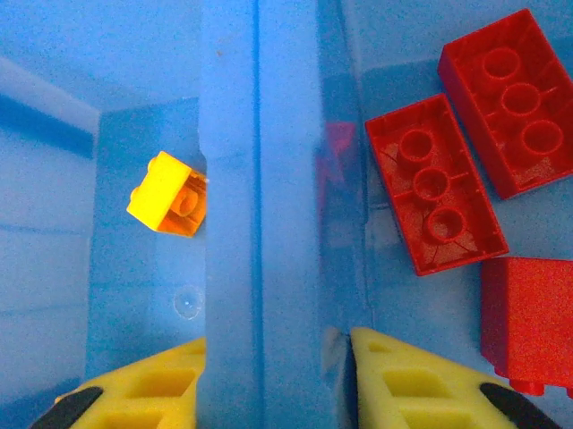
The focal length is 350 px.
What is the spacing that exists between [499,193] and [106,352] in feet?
0.68

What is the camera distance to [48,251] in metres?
0.17

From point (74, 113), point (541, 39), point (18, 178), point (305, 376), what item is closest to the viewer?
point (305, 376)

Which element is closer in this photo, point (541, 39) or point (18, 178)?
point (541, 39)

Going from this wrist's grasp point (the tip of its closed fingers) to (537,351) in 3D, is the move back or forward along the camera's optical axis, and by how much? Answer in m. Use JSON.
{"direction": "forward", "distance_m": 0.018}

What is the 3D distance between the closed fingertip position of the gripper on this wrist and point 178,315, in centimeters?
10.3

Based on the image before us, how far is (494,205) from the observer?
145 mm

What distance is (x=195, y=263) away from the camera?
180 mm

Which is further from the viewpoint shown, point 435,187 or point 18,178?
point 18,178

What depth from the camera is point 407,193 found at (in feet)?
0.44

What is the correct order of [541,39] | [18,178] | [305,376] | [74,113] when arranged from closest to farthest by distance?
[305,376]
[541,39]
[18,178]
[74,113]

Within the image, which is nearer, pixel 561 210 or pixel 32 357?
pixel 561 210

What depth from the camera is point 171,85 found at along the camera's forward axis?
7.20 inches

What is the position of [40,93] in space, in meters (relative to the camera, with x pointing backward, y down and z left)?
(-0.173, -0.061, 0.120)

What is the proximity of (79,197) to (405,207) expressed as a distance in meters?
0.17

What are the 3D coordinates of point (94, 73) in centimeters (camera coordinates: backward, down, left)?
(-17.2, -7.0, 9.3)

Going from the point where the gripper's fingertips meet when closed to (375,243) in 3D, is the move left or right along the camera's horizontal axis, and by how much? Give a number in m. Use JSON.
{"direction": "right", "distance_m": 0.039}

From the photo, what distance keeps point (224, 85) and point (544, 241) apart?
14.3 centimetres

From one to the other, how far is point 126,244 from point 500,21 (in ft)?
0.65

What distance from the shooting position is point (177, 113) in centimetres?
19.3

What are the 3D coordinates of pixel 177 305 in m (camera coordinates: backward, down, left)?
(-0.180, 0.046, 0.054)

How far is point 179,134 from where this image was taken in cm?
19.1

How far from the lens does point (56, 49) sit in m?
0.15

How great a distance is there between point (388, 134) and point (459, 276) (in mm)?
66

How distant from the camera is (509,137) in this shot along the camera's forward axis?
0.13 meters

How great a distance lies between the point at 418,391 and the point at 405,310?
0.08m

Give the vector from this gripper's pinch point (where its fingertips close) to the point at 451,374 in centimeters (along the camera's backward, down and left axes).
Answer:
(2.7, -0.5, -3.1)
